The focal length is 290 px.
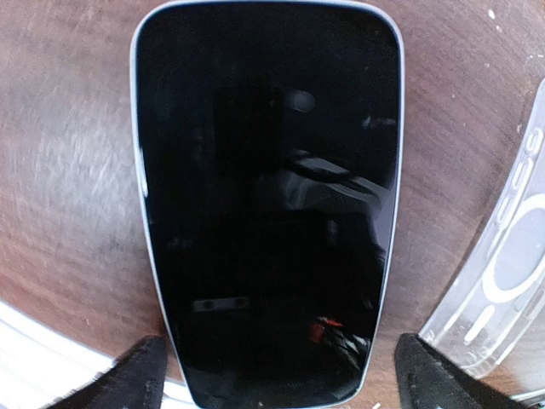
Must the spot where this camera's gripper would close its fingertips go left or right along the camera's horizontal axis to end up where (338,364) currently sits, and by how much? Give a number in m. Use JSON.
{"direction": "right", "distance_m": 0.022}

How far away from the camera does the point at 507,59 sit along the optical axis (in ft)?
0.24

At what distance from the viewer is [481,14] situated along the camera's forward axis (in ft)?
0.22

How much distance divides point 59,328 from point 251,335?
0.09 m

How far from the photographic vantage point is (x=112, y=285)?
3.40 inches

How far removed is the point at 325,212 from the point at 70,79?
0.09 meters

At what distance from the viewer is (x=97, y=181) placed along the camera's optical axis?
0.07 m

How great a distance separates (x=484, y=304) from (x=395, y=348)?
50 millimetres

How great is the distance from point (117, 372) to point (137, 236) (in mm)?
42

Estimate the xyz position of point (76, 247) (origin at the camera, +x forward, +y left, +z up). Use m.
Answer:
(0.081, 0.068, -0.015)

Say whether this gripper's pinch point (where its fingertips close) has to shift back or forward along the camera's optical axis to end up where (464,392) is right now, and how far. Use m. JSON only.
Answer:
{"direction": "back", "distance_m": 0.038}

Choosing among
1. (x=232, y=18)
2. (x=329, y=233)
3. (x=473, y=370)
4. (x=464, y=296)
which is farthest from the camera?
(x=473, y=370)

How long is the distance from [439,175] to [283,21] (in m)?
0.07

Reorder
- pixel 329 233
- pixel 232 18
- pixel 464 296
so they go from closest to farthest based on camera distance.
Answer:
pixel 232 18 < pixel 329 233 < pixel 464 296

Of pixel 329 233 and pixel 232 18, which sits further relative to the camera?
pixel 329 233

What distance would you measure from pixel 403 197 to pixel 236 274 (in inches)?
2.23

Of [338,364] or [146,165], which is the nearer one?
[146,165]

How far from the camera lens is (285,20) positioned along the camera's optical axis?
0.204 feet

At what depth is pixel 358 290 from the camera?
0.289 feet

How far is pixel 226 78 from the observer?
65mm

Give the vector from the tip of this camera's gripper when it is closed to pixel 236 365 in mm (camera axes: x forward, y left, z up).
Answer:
(1, 16, -4)

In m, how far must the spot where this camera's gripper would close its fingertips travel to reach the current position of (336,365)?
0.02

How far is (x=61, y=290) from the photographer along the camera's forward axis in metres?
0.09

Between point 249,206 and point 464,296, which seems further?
point 464,296

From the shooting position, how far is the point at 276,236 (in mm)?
79

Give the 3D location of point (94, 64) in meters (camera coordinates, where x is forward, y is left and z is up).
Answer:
(0.065, 0.052, 0.039)

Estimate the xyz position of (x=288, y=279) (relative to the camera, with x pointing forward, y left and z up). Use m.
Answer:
(0.084, -0.003, -0.023)
